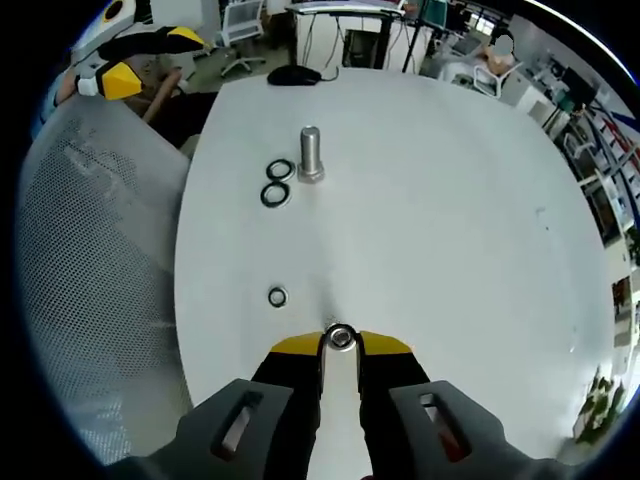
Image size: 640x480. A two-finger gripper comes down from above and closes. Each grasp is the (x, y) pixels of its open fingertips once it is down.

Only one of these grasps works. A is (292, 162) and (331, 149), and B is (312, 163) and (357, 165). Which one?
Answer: A

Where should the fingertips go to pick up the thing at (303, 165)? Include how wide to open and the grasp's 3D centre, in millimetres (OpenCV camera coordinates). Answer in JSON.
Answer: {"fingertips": [[297, 160], [325, 146]], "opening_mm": 37, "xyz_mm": [-23, -91, 210]}

